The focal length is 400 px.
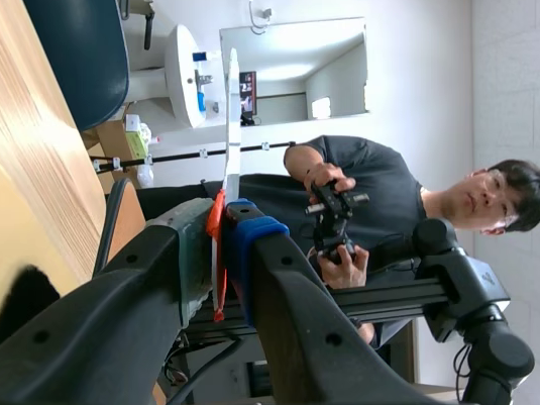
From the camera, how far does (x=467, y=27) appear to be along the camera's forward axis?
8.185 feet

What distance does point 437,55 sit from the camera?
2516 mm

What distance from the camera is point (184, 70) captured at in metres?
2.220

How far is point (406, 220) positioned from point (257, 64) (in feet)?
6.492

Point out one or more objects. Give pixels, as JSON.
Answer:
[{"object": "person", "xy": [374, 202]}]

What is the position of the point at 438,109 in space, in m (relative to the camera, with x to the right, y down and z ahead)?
(1.088, -0.600, 2.570)

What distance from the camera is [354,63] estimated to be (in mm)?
2636

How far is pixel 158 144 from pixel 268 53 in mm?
958

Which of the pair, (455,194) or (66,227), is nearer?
(66,227)

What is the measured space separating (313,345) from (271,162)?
252.9cm

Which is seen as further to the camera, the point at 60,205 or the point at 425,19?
the point at 425,19

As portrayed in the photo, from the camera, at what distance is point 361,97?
102.75 inches

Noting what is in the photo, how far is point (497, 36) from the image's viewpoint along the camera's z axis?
2.298 meters

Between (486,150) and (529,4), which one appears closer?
(529,4)

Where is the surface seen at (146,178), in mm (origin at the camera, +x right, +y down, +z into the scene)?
(-661, -130, 2104)

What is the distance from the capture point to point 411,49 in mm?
2508

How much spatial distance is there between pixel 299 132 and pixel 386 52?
74.1cm

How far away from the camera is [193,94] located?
93.04 inches
